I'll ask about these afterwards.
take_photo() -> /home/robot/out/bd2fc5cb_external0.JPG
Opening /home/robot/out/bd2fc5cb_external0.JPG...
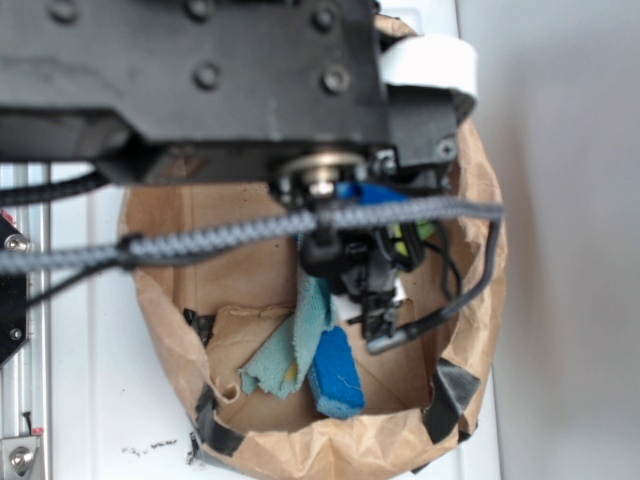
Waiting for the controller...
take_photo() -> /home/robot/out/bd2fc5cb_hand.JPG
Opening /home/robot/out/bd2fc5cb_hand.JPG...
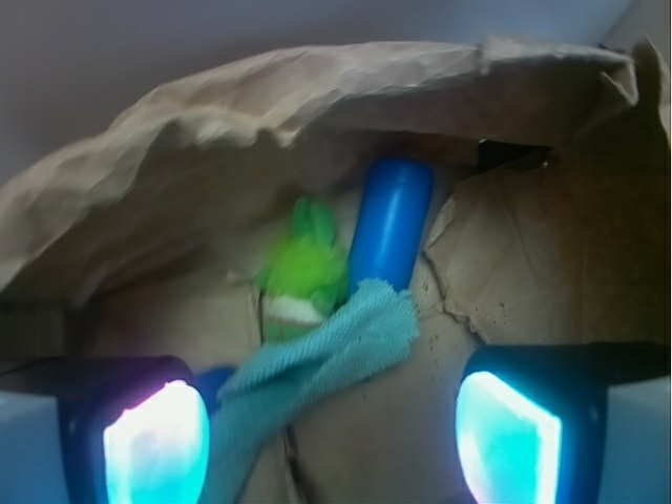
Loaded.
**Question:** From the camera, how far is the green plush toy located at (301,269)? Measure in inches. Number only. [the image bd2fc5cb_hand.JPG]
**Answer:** 7

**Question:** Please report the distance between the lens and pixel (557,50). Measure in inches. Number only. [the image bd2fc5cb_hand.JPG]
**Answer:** 3

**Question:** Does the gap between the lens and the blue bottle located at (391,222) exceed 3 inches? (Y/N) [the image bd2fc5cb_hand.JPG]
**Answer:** Y

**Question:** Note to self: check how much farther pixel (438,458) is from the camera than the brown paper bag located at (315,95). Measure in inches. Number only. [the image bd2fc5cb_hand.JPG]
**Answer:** 3

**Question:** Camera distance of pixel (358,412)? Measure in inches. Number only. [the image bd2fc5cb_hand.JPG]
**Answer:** 8

